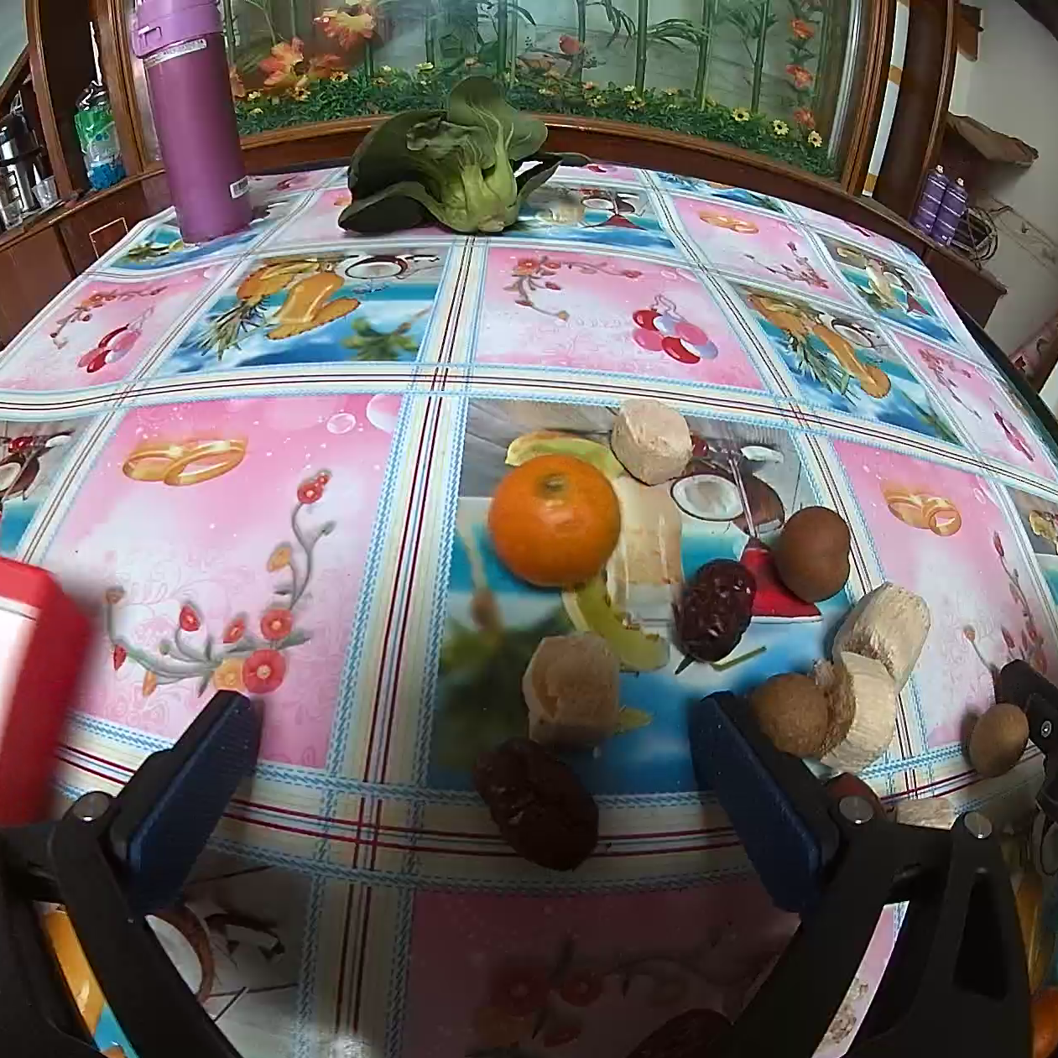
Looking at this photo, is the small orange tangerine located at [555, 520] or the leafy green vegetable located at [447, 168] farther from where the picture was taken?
The leafy green vegetable

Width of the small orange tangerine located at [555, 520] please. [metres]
Approximately 0.032 meters

